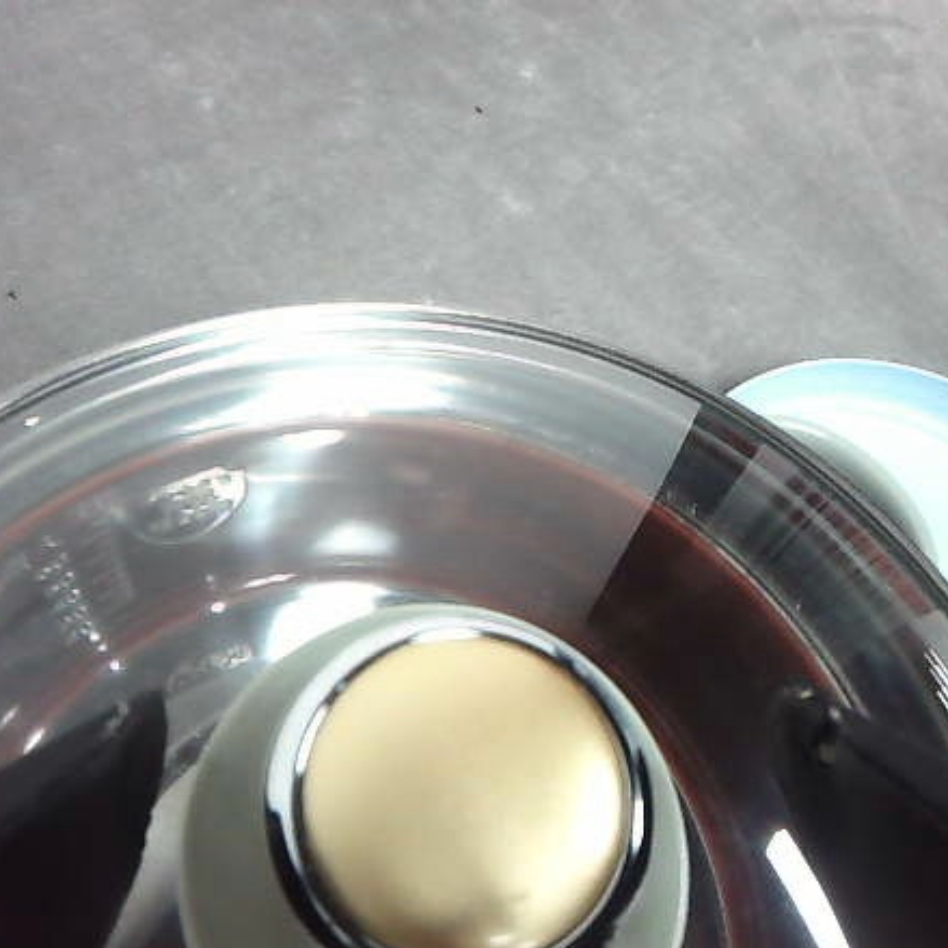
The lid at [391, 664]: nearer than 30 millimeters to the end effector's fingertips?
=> Yes
